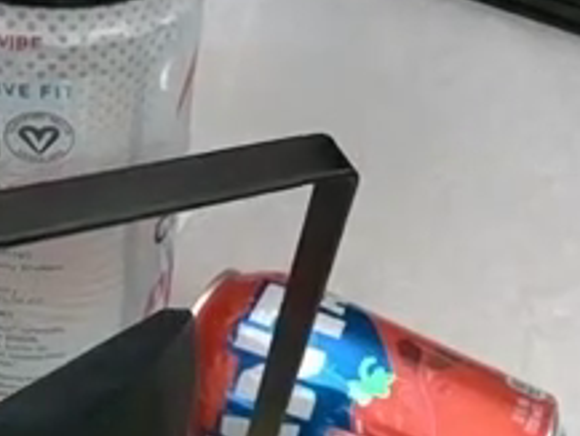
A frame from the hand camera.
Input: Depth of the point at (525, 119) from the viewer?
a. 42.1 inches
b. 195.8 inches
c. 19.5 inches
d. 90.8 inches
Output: c
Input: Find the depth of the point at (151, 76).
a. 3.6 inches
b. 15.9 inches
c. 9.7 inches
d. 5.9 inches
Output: d
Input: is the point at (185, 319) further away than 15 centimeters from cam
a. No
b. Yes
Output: a
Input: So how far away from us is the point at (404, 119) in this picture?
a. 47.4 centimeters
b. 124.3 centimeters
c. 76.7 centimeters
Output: a
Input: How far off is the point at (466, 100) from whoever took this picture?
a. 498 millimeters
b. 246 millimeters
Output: a
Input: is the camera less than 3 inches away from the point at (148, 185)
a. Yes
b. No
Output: b
